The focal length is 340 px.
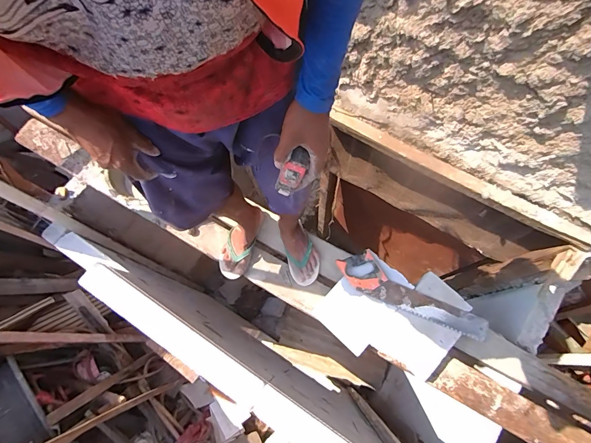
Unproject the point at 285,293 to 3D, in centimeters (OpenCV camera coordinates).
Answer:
(-3.2, 25.3, 120.6)

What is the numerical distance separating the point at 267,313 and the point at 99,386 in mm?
1230

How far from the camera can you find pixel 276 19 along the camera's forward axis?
0.237m

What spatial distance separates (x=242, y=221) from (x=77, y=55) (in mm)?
877

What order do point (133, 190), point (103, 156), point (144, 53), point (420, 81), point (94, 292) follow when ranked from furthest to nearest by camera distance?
point (94, 292) → point (133, 190) → point (420, 81) → point (103, 156) → point (144, 53)

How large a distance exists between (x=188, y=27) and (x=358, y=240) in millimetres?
2253

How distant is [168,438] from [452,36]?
2.722m

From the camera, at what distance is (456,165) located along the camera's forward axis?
1016 mm

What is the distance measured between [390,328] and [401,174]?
518 mm

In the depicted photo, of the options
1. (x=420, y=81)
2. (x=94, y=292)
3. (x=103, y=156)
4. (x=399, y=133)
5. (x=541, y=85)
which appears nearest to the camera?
(x=103, y=156)

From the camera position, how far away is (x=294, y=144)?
50.2 centimetres

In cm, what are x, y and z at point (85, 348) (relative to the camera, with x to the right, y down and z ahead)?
(-146.3, 88.7, 246.0)

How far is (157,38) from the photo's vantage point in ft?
0.899

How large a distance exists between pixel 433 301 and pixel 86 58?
1079 mm

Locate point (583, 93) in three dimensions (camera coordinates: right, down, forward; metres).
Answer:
(0.574, -0.255, 0.658)

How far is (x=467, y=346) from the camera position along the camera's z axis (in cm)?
113.9

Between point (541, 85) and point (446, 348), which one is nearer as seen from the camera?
point (541, 85)

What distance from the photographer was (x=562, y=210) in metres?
0.931

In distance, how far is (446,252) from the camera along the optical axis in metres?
1.941

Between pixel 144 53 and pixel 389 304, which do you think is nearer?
pixel 144 53

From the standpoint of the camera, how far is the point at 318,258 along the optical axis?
1216mm

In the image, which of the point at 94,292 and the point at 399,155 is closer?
the point at 399,155

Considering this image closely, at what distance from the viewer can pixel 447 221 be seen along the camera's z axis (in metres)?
1.300
